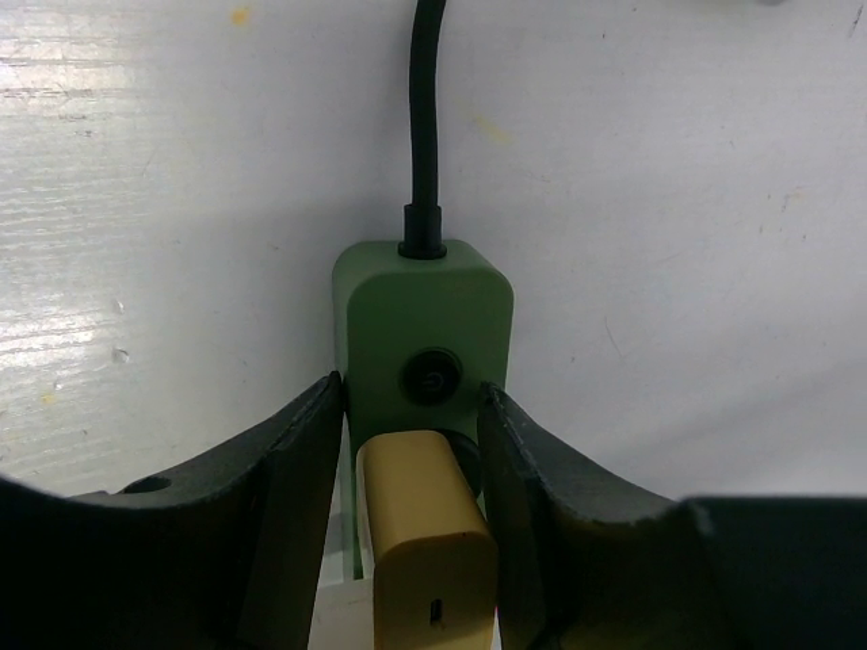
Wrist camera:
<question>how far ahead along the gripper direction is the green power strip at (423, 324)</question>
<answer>0.7 cm ahead.</answer>
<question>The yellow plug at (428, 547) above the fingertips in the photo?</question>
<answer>No.</answer>
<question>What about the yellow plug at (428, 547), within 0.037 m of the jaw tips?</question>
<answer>No</answer>
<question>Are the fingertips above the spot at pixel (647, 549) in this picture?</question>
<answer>Yes.</answer>
